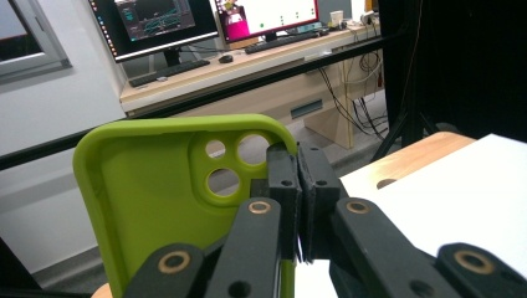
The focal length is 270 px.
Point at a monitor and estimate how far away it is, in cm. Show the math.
Pixel: (147, 27)
Opposite edges: (102, 32), (218, 32)
Size in the image = 218 - 102 = 116 px
Actual size ≈ 62.2 cm
Distance from the camera = focal length × actual size / size in the image = 270 × 62.2 / 116 = 144.8 cm
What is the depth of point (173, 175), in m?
0.12
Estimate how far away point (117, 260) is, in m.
0.12
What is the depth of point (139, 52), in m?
1.52
